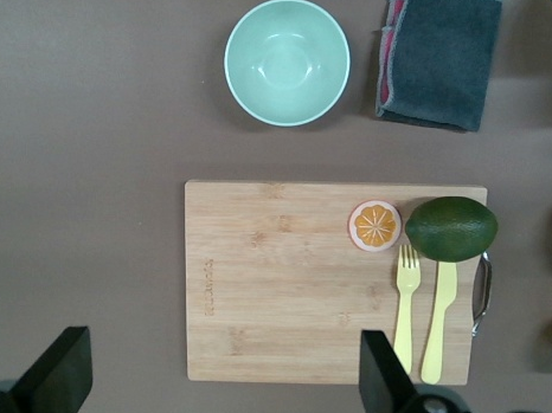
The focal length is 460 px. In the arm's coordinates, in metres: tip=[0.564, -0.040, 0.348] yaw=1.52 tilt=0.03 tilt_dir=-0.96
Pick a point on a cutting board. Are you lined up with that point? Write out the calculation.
Cutting board: at (333, 281)
Going straight down, the gripper lands at: (254, 187)
Gap right in the picture ≈ 0.087 m
Gap up in the picture ≈ -0.108 m
Picture right, in the arm's axes = (cos(yaw), sin(yaw)) = (cos(1.52), sin(1.52)) = (0.051, 0.999)
Picture up, in the arm's axes = (-sin(yaw), cos(yaw)) = (-0.999, 0.051)
Move = gap right * picture right + gap up * picture up = 0.087 * (0.051, 0.999) + (-0.108) * (-0.999, 0.051) = (0.112, 0.081) m
Goal = tip + move = (0.564, -0.040) + (0.112, 0.081) = (0.676, 0.041) m
Distance to move = sqrt(0.112^2 + 0.081^2) = 0.138 m
Lined up (within 0.02 m)? 0.138 >= 0.02, so no
